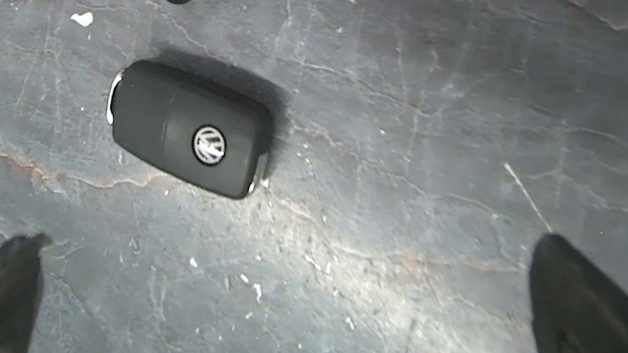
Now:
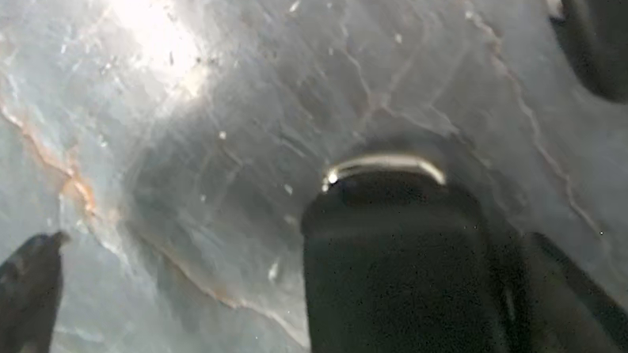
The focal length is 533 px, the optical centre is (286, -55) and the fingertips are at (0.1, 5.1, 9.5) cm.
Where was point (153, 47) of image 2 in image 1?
[46, 86]
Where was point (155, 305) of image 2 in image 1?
[83, 207]
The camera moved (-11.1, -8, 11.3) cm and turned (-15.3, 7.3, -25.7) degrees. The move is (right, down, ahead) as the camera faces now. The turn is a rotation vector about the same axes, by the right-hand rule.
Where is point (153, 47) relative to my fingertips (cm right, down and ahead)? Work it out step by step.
In image 1: (46, 86)
Lens distortion: small
Corrected for the turn = (46, 86) rotated by (15.3, -7.3, 25.7) degrees = (-46, -190)
Parallax in y = -190 − 47 = -237 px
Pixels from centre = -190 − (-55) = -135 px
Depth = (focal length × move down − pixels from centre × move ahead) ÷ parallax = (533 × (-8) − (-135) × 11.3) ÷ (-237) = (-4264 − (-1525.5)) ÷ (-237) = -2738.5 ÷ (-237) = 11.6 cm
Right of the camera = (x − centre x) × depth ÷ focal length = (153 − 286) × 11.6 ÷ 533 = -2.9 cm
Down from the camera = (y − centre y) × depth ÷ focal length = (47 − (-55)) × 11.6 ÷ 533 = 2.2 cm
Offset = (right, down, depth) − fingertips = (-2.9, 2.2, 11.6) − (0.1, 5.1, 9.5) = (-3.0, -2.9, 2.1) cm
Between the fingers? no
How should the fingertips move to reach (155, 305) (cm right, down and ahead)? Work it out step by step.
In image 1: (83, 207)
Lens distortion: small
Corrected for the turn = (83, 207) rotated by (15.3, -7.3, 25.7) degrees = (-45, -62)
Parallax in y = -62 − 305 = -367 px
Pixels from centre = -62 − (-55) = -7 px
Depth = (focal length × move down − pixels from centre × move ahead) ÷ parallax = (533 × (-8) − (-7) × 11.3) ÷ (-367) = (-4264 − (-79.1)) ÷ (-367) = -4184.9 ÷ (-367) = 11.4 cm
Right of the camera ≈ -2.8 cm
Down from the camera ≈ 7.2 cm
Offset = (right, down, depth) − fingertips = (-2.8, 7.2, 11.4) − (0.1, 5.1, 9.5) = (-2.9, 2.1, 1.9) cm
Between the fingers? no
